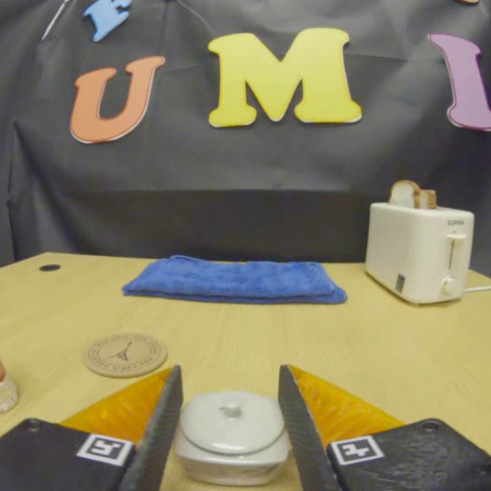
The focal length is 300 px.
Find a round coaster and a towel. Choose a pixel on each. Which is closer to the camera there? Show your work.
Round coaster: pixel (124, 354), depth ≈ 27.9 cm
Towel: pixel (181, 276), depth ≈ 53.5 cm
Comparison: 27.9 < 53.5
Closer: round coaster
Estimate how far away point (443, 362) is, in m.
0.238
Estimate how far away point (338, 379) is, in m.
0.247
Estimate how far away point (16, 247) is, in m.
0.710
